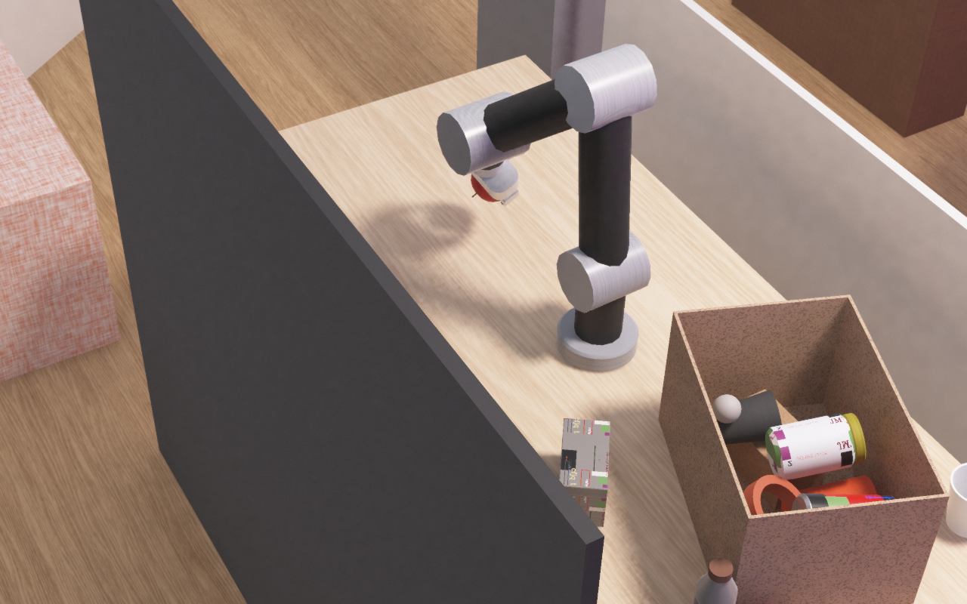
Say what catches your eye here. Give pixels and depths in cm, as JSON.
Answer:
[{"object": "ball", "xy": [727, 408], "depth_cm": 213.4}]

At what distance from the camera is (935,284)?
249.9 centimetres

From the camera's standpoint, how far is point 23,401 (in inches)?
130.47

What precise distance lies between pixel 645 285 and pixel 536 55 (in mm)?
1112

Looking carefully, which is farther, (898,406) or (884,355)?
(884,355)

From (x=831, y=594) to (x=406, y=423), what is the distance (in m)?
0.66

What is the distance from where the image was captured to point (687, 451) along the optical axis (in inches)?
85.78

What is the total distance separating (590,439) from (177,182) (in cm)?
72.4

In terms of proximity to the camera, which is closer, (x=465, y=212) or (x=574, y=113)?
(x=574, y=113)

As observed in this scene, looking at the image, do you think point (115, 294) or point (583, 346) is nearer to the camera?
point (583, 346)

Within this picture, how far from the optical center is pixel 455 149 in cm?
228.7

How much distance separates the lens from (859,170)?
8.445 ft

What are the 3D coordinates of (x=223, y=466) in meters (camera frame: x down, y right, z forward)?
(0.287, -0.451, 2.709)

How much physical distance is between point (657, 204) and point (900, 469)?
79.0 cm

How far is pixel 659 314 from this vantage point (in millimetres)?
2509

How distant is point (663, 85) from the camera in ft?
9.90

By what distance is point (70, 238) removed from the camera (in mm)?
3213

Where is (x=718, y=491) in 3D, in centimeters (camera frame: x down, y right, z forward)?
(24.8, 30.8, 203.7)
